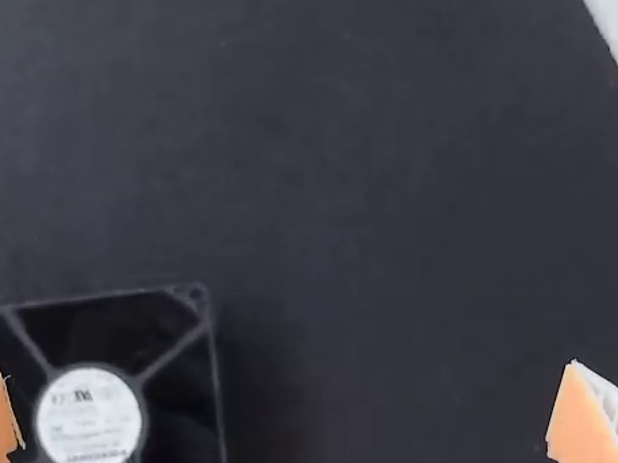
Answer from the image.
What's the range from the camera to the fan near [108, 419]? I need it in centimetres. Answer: 24.3cm
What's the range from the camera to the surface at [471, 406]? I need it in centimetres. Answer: 27.9cm
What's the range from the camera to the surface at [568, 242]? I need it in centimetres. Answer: 30.9cm
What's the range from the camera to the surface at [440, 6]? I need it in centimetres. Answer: 36.9cm
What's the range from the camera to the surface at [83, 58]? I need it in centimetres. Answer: 35.7cm
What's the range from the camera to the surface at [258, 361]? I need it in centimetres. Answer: 28.8cm
